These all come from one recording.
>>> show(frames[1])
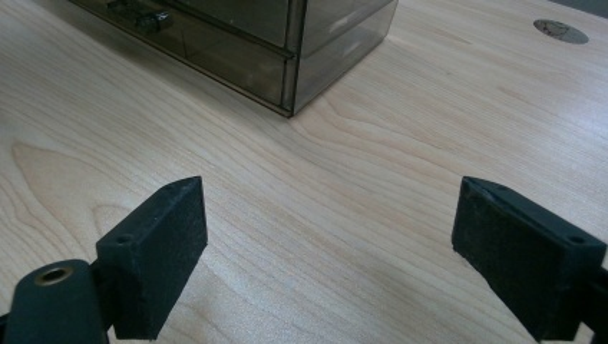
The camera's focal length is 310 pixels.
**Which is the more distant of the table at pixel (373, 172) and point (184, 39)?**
Probably point (184, 39).

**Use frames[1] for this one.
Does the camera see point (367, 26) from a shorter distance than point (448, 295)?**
No

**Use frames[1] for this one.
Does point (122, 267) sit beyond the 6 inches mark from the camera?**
No

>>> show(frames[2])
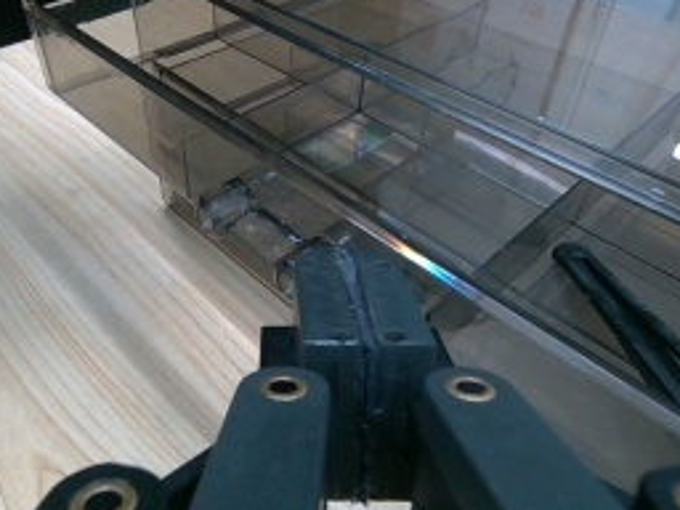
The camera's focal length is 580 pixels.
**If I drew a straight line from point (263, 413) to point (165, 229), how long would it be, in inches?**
It comes to 7.5 inches.

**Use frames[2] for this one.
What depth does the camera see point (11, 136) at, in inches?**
Depth: 11.1 inches.

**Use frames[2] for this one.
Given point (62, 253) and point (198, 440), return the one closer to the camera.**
Going with point (198, 440).

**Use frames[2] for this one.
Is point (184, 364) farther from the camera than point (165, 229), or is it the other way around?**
Point (165, 229), it's more distant.

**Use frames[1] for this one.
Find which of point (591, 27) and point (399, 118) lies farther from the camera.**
point (591, 27)

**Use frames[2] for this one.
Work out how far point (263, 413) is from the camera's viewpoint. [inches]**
I'd estimate 2.6 inches.

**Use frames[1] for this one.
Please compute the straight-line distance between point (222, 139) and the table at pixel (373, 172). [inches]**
Just about 3.0 inches.

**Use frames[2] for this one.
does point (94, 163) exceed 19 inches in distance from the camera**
No

